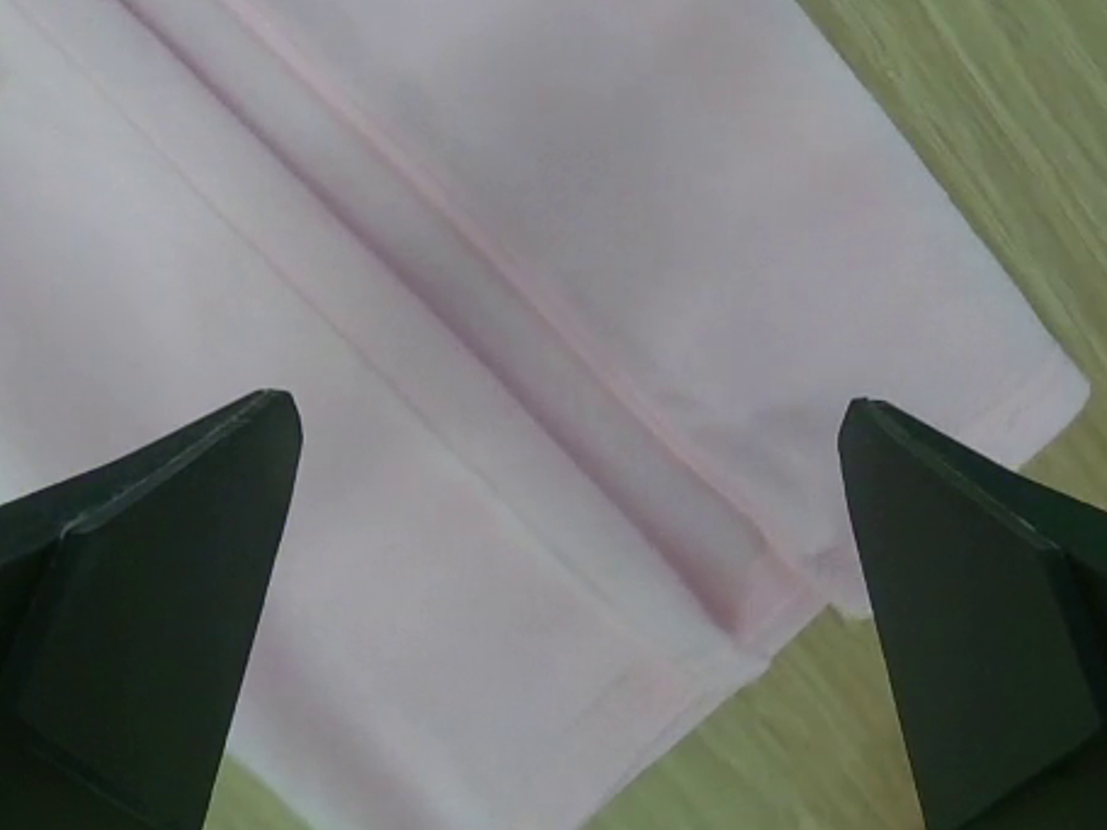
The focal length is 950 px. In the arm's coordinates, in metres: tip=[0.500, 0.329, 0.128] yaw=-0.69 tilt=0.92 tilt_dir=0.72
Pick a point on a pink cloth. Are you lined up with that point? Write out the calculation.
Pink cloth: at (328, 64)
Where the gripper would land if it went straight down: (490, 388)
Gap right in the image ≈ -0.042 m
Gap up in the image ≈ 0.081 m
Image right, in the arm's axes = (cos(yaw), sin(yaw)) = (cos(-0.69), sin(-0.69)) = (0.771, -0.637)
Image up, in the arm's axes = (-sin(yaw), cos(yaw)) = (0.637, 0.771)
Move = gap right × image right + gap up × image up = -0.042 × (0.771, -0.637) + 0.081 × (0.637, 0.771) = (0.019, 0.089) m
Goal = tip + move = (0.500, 0.329) + (0.019, 0.089) = (0.519, 0.418) m
Length of the move = √(0.019² + 0.089²) = 0.091 m
Lined up (within 0.02 m)? 0.091 ≥ 0.02, so no
